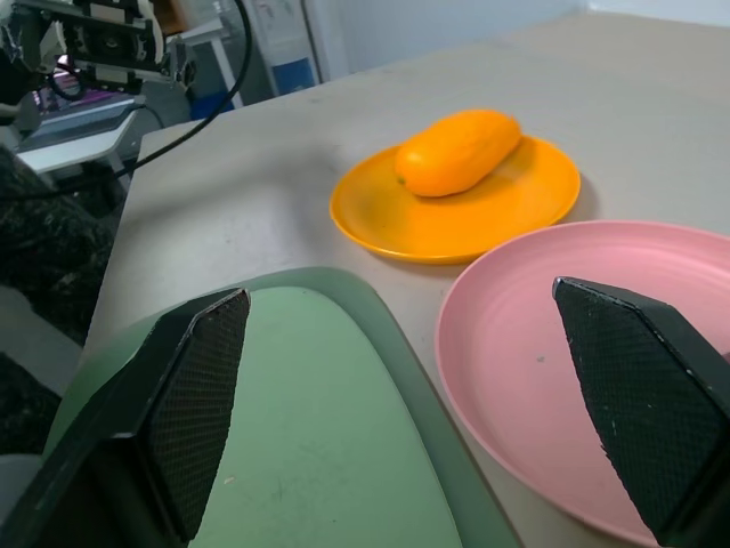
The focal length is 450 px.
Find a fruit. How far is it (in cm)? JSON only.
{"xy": [452, 154], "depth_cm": 34.9}
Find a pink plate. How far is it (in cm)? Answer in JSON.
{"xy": [505, 365], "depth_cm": 23.1}
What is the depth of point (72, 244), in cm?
79.1
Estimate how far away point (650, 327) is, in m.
0.07
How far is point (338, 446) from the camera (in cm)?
21.5
